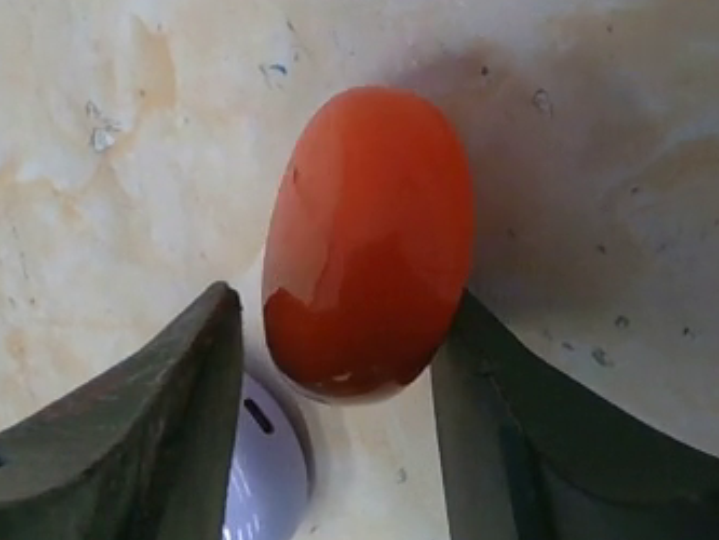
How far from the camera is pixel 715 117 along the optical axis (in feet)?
0.379

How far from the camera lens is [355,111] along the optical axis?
121 millimetres

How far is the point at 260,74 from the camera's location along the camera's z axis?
0.527ft

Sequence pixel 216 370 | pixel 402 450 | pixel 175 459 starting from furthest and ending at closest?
1. pixel 402 450
2. pixel 216 370
3. pixel 175 459

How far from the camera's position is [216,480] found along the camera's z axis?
12.3 centimetres

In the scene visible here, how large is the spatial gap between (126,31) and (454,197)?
9.6cm

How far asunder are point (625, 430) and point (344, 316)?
4.3cm

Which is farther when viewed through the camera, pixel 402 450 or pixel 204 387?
pixel 402 450

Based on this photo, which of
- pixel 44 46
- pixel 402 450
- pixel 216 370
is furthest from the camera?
pixel 44 46

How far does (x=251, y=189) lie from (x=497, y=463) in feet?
0.334

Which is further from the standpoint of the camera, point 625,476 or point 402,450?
point 402,450

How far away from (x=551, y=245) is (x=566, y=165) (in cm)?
1.4

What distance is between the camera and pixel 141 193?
19.4 cm

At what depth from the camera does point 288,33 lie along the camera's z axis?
153 mm

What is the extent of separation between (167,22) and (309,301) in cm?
8.3

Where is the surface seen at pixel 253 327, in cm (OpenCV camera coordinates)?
(-2.3, 1.2, 18.6)

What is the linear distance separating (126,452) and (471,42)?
85mm

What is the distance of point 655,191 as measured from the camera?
0.408ft

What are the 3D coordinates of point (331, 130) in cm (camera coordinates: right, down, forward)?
(-0.4, -2.0, 12.2)

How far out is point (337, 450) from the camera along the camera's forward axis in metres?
0.184

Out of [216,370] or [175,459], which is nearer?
[175,459]

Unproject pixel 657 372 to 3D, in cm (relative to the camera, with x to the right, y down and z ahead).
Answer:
(4.7, 1.6, 13.5)

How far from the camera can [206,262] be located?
0.189 metres
